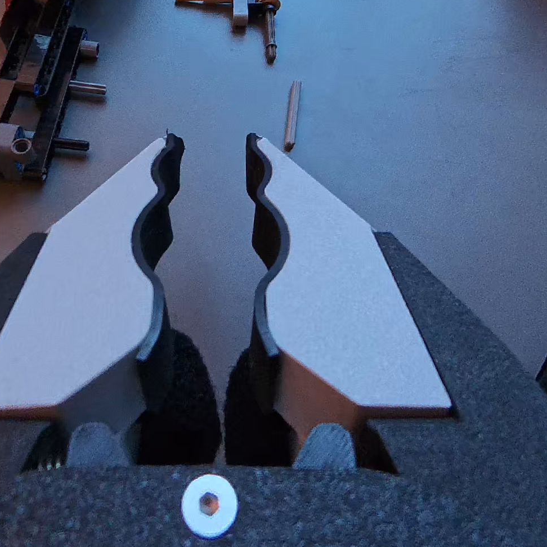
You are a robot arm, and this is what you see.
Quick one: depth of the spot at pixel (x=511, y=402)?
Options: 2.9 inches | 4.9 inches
2.9 inches
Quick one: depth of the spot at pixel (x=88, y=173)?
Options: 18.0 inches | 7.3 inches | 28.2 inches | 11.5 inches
7.3 inches
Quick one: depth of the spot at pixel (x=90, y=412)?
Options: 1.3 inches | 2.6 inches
2.6 inches
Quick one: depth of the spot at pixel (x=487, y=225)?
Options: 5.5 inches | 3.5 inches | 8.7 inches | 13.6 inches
8.7 inches
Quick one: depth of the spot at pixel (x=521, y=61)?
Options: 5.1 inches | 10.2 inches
10.2 inches
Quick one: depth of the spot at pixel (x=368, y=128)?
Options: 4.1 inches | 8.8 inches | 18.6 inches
8.8 inches
